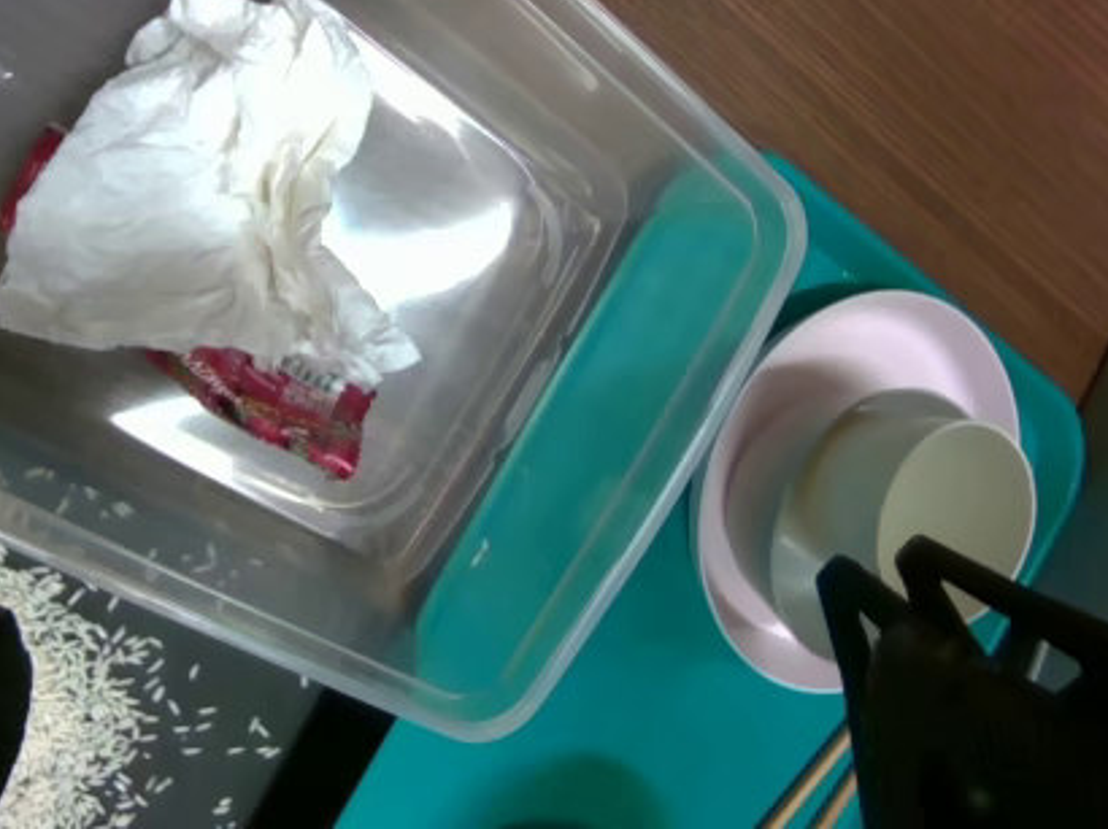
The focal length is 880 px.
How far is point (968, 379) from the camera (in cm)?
40.7
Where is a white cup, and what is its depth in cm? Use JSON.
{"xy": [914, 473], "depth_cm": 30.7}
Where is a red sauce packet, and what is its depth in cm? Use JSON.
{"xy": [290, 406], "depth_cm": 27.8}
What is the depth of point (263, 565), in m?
0.312
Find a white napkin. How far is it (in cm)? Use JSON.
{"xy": [168, 257], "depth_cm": 25.5}
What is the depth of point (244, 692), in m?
0.328
